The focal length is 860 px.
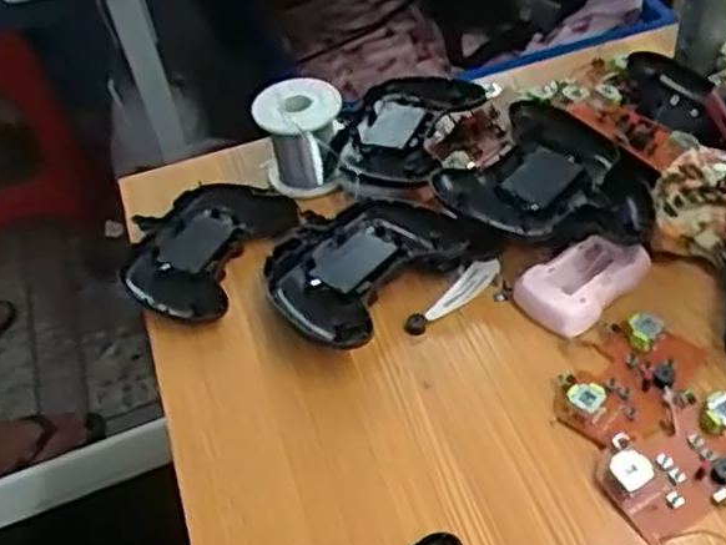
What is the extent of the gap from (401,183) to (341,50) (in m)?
0.839

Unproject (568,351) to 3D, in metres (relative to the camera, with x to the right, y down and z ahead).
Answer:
(0.125, 0.048, 0.516)

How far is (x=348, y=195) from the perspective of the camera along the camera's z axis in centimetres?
63.1

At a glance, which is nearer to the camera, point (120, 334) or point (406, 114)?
point (406, 114)

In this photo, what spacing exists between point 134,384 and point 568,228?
1103 millimetres

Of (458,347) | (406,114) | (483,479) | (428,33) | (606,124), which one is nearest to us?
(483,479)

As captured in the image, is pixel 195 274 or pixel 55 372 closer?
pixel 195 274

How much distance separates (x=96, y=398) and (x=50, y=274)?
0.900ft

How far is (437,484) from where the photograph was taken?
481mm

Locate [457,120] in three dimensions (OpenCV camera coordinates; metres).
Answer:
(0.072, -0.116, 0.653)

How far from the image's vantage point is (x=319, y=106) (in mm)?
611

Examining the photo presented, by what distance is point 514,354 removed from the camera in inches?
20.61

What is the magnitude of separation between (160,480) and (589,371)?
1.921 feet

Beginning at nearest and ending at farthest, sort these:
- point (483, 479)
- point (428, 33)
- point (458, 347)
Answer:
point (483, 479), point (458, 347), point (428, 33)

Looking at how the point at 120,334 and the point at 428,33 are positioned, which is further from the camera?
the point at 120,334

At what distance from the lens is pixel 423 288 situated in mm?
560

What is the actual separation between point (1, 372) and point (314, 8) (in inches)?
32.94

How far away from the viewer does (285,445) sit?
52.1 cm

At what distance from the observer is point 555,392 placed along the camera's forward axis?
0.494 m

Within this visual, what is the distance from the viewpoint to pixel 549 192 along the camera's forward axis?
1.851 feet

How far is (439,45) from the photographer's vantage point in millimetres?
1394

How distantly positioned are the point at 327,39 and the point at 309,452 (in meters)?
1.005

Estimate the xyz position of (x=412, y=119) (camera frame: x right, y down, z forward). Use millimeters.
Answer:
(37, -115, 643)
